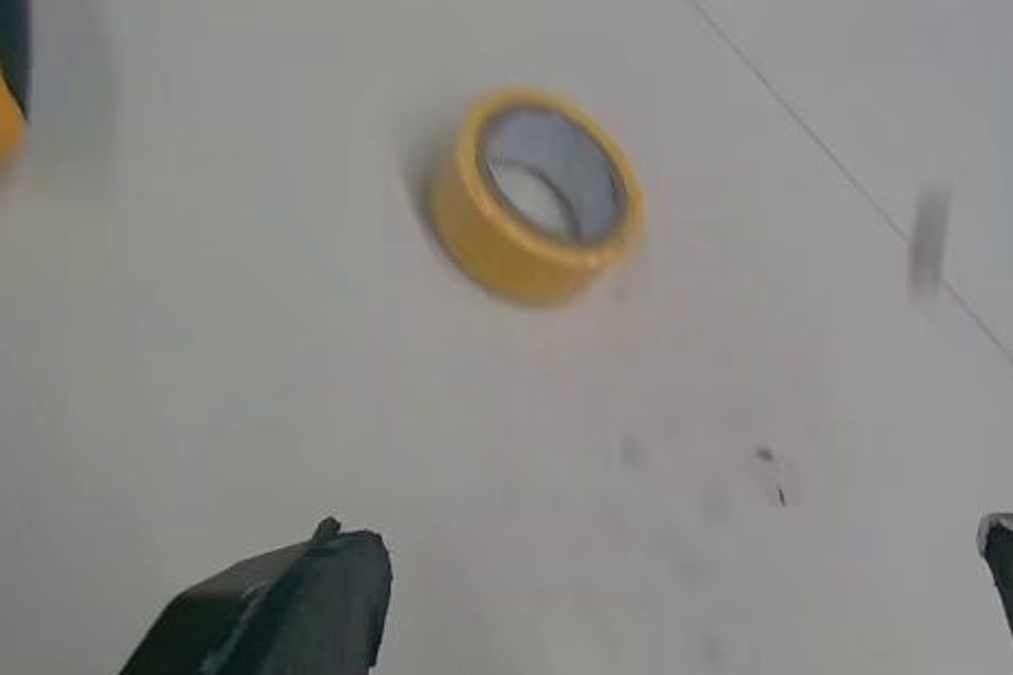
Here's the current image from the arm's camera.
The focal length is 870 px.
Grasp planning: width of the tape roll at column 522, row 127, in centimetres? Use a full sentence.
Edge to edge, the tape roll at column 522, row 127 spans 4.1 cm.
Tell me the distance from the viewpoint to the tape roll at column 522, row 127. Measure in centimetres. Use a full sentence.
The tape roll at column 522, row 127 lies at roughly 19.2 cm from the camera.
